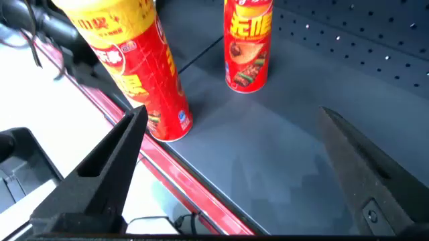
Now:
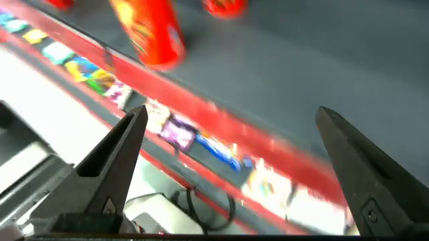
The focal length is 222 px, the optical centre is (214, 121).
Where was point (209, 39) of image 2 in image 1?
[222, 115]
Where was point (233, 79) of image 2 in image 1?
[241, 170]
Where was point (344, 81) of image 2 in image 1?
hidden
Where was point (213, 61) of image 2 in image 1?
[223, 144]
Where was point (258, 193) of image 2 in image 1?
out of view
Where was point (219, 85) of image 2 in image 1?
[226, 175]
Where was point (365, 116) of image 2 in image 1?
out of view
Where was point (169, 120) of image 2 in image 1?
hidden
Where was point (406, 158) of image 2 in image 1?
out of view
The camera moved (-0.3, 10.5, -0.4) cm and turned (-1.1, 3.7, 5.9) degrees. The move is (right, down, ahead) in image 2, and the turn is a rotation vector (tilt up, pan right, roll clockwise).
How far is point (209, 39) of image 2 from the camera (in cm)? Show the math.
In image 1: (222, 115)
Lens distortion: small
Without the rotation = (222, 115) rotated by (1.1, -3.7, -5.9) degrees = (207, 111)
Shift in y = 111 - 39 = 72 px
Pixels from centre = 111 - 121 = -10 px
Depth = (focal length * move down - pixels from centre * move ahead) / shift = (222 * 10.5 - (-10) * (-0.4)) / 72 = (2331 - 4) / 72 = 2327 / 72 = 32.3 cm
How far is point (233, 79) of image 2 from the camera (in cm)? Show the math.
In image 1: (241, 170)
Lens distortion: small
Without the rotation = (241, 170) rotated by (1.1, -3.7, -5.9) degrees = (231, 163)
Shift in y = 163 - 79 = 84 px
Pixels from centre = 163 - 121 = 42 px
Depth = (focal length * move down - pixels from centre * move ahead) / shift = (222 * 10.5 - 42 * (-0.4)) / 84 = (2331 - (-16.8)) / 84 = 2347.8 / 84 = 28.0 cm
